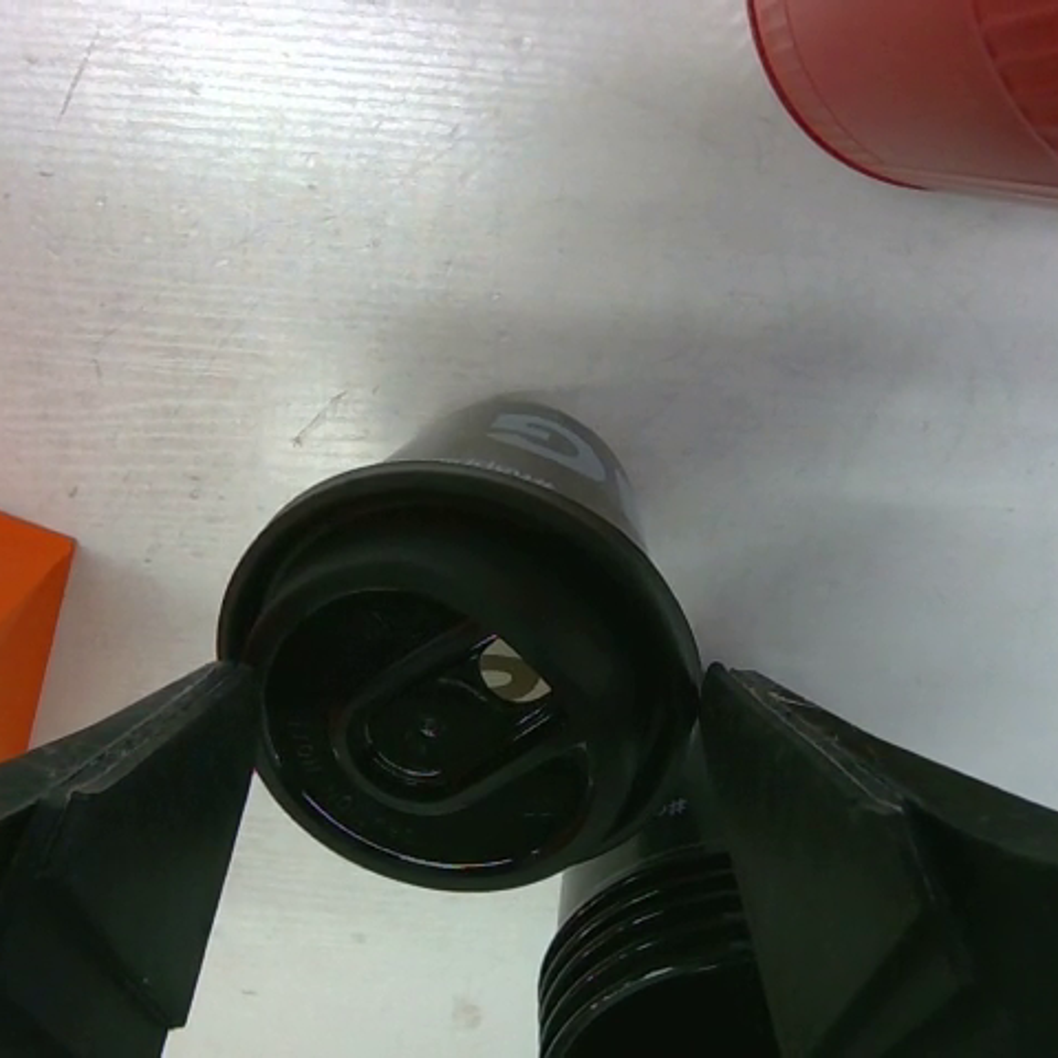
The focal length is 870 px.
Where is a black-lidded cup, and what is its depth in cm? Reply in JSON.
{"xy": [455, 622], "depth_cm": 14.3}
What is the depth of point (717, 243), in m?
0.215
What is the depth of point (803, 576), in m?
0.253
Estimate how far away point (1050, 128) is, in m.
0.101
